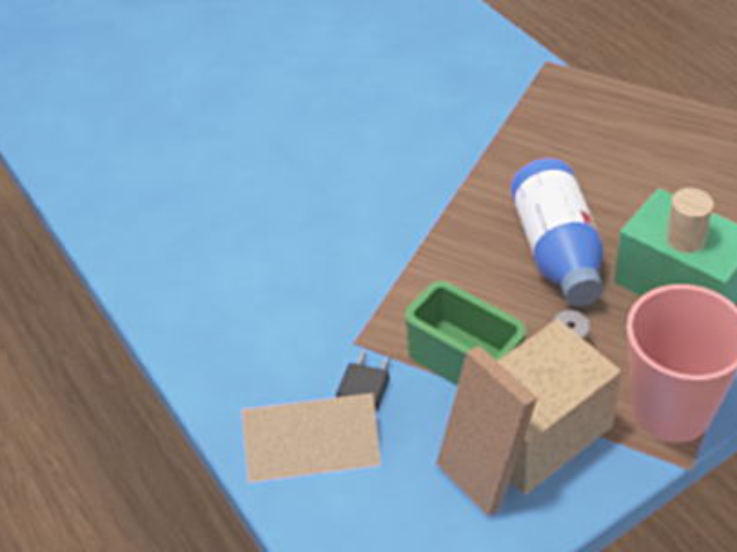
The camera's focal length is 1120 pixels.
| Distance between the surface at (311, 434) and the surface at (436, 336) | 11.2 cm |
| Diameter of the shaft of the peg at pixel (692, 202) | 3.0 cm |
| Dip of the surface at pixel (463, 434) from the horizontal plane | 73° |
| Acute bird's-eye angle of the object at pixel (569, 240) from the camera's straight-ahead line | 5° |
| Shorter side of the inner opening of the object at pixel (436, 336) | 3.6 cm |
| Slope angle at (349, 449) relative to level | 37° |
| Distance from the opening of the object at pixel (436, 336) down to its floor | 3.9 cm |
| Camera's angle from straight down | 42° |
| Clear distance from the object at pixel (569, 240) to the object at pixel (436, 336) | 5.4 cm |
